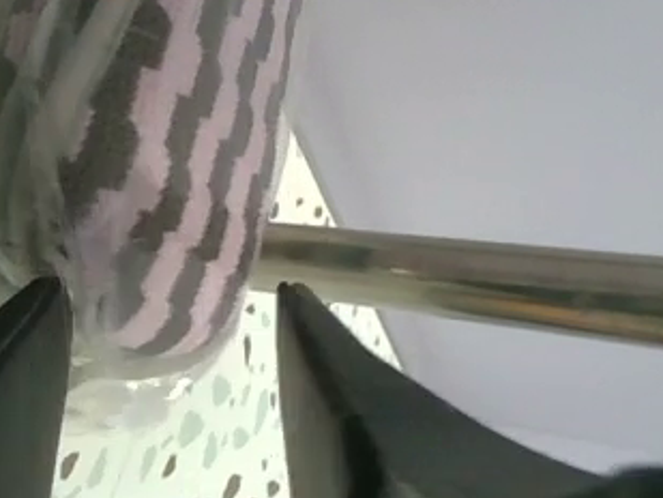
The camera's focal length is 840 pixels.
Relative to the camera, the spot at pixel (490, 372) sits at a depth of 81.0 cm.
By my estimate, the spot at pixel (116, 140) is 15.3 cm from the camera.
Between the spot at pixel (9, 89) and the spot at pixel (106, 477), the lens is nearest to the spot at pixel (9, 89).
Along the camera's viewing axis, the spot at pixel (215, 299) is 19.1 cm out.
